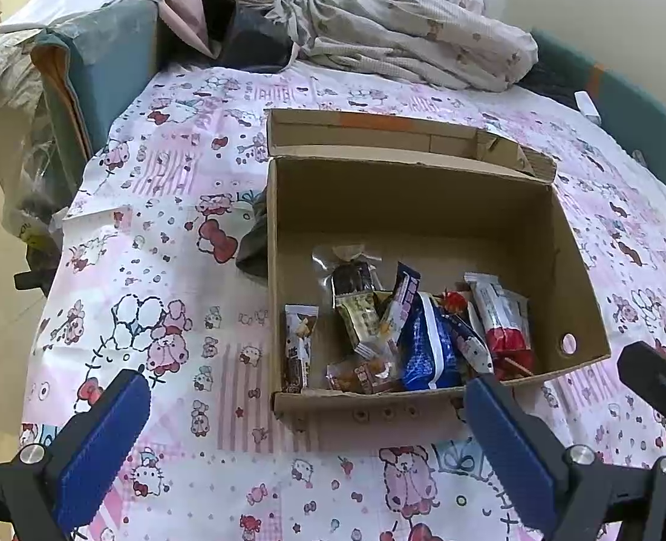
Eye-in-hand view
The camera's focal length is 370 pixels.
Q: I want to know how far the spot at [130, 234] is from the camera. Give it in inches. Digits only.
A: 15.2
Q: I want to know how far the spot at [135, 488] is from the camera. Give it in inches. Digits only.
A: 8.3
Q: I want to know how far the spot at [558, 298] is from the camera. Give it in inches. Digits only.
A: 12.8
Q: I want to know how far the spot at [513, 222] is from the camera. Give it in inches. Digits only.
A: 15.0
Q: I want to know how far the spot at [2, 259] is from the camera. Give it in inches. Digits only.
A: 33.9
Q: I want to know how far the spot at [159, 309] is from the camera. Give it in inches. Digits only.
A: 12.8
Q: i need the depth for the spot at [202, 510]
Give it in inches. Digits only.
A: 8.4
